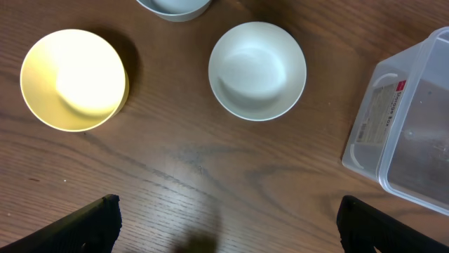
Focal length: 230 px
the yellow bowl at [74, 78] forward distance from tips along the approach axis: 9.1 inches
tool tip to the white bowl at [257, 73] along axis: 9.8 inches
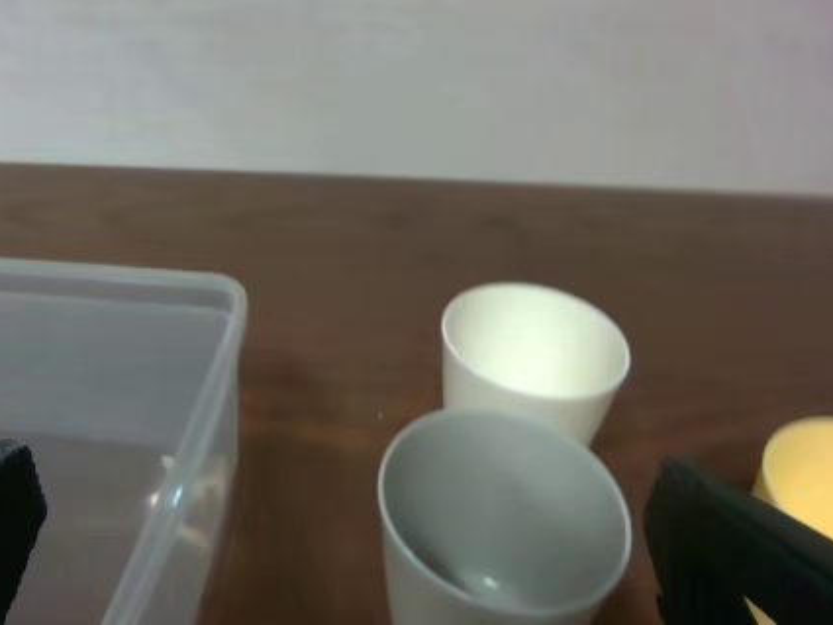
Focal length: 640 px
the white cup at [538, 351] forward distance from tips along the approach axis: 7.4 inches
